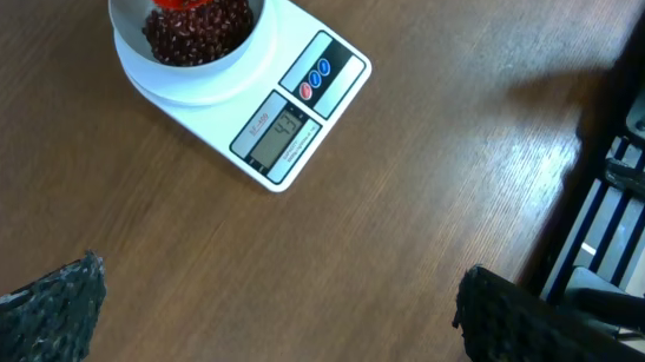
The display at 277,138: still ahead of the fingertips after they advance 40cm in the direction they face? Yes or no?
no
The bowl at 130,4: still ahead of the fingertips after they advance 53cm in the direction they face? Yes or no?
no
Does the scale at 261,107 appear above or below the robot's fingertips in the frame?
The scale at 261,107 appears above the robot's fingertips in the frame.
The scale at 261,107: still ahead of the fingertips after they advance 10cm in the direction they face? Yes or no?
yes
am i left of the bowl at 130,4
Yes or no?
no
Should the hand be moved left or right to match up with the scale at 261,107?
The scale at 261,107? left.
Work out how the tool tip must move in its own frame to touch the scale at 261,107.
Move the gripper 2.3cm left, 4.4cm down and 25.3cm forward.
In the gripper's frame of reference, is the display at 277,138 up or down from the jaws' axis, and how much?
Go 6.8cm down.
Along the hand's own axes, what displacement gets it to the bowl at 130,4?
Measured from the fingertips in the tool frame, the bowl at 130,4 lies 12.9cm left, 4.3cm up and 26.4cm forward.
